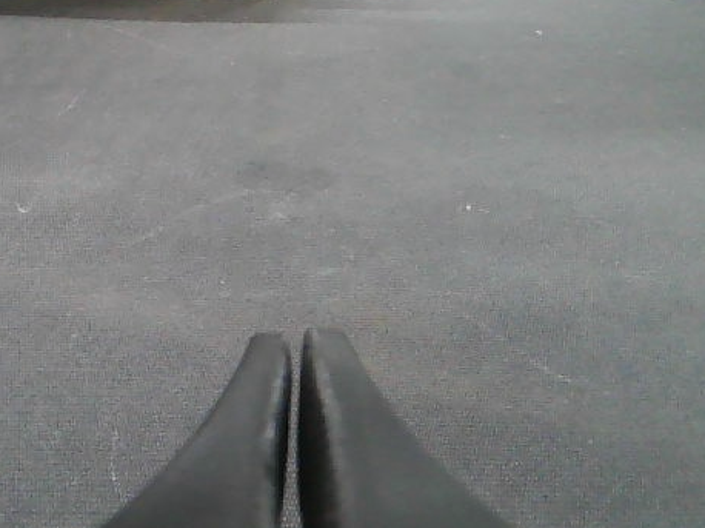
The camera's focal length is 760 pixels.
Q1. Which is further into the scene, pixel (219, 96) or pixel (223, 517)? Answer in a sentence.
A1. Pixel (219, 96) is further away.

Q2. is pixel (337, 485) nearer to camera compared to pixel (427, 265)
Yes or no?
A2. Yes

Q3. Tell me the distance from the camera to pixel (243, 496). Answer in a sentence.
A3. Its depth is about 7.5 cm.

Q4. Work out how far pixel (46, 388) is from the camera's viewpoint. Answer in a sentence.
A4. That's 33.8 cm.

Q5. Range to pixel (85, 461)? Answer in a sentence.
A5. The camera is 30.8 cm from pixel (85, 461).

Q6. Compute the norm of the vector from pixel (46, 388) to pixel (337, 485). Tell me briefly.
A6. Roughly 29.2 cm.

Q7. Tell me the distance between pixel (85, 461) and pixel (223, 517). Answer in a sentence.
A7. It's about 26.1 cm.

